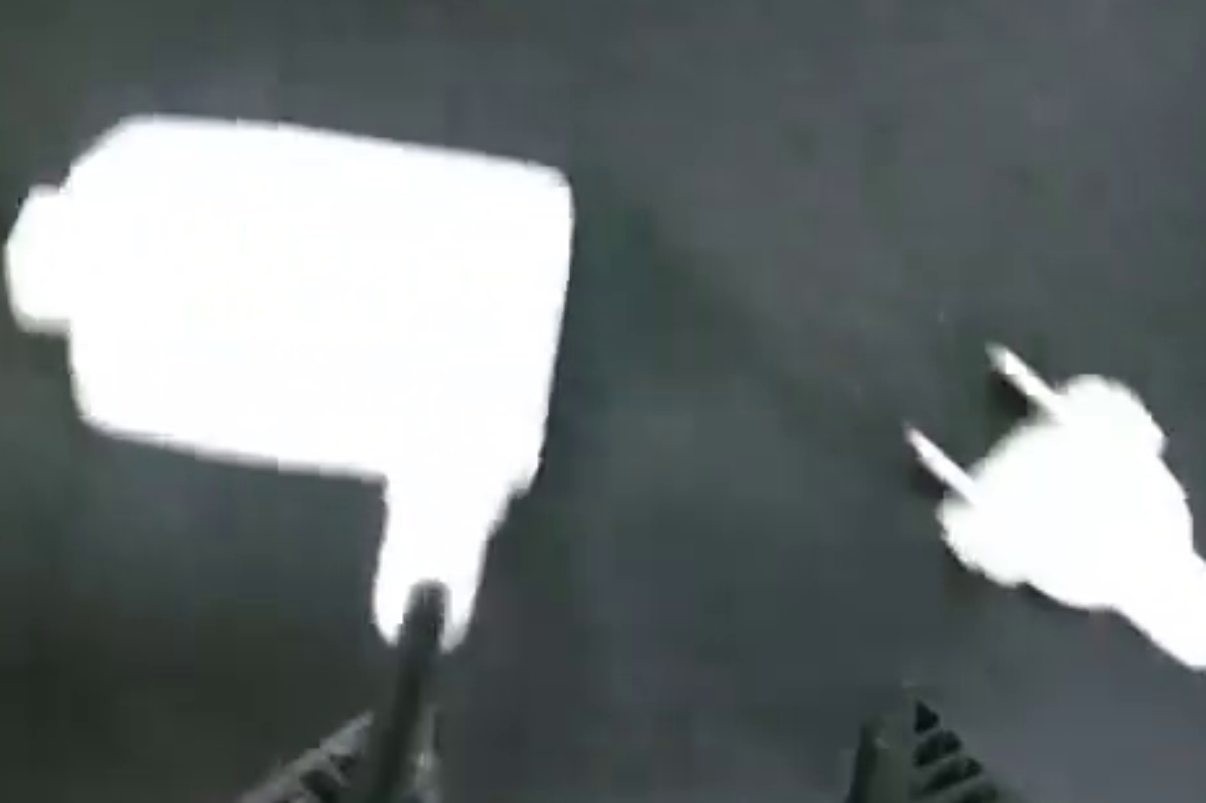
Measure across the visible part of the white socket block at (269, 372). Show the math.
Actual size ≈ 5.2 cm
Opposite edges: (69, 341), (546, 415)
Size in pixels = √((546 - 69)² + (415 - 341)²) = 483 px
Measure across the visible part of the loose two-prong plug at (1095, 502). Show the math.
Actual size ≈ 2.5 cm
Opposite edges: (1053, 598), (1140, 401)
Size in pixels = √((1140 - 1053)² + (598 - 401)²) = 215 px
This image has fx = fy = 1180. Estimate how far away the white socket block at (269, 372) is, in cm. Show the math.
Distance = focal length · actual size / size in pixels = 1180 · 5.2 / 483 = 12.7 cm
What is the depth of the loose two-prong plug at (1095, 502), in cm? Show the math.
Distance = focal length · actual size / size in pixels = 1180 · 2.5 / 215 = 13.7 cm
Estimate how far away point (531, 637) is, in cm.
15.8
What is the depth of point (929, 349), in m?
0.137
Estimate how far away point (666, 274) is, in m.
0.134
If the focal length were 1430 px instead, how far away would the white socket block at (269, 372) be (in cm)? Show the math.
Distance = focal length · actual size / size in pixels = 1430 · 5.2 / 483 = 15.4 cm
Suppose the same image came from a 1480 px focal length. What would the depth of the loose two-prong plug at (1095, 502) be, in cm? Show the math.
Distance = focal length · actual size / size in pixels = 1480 · 2.5 / 215 = 17.2 cm
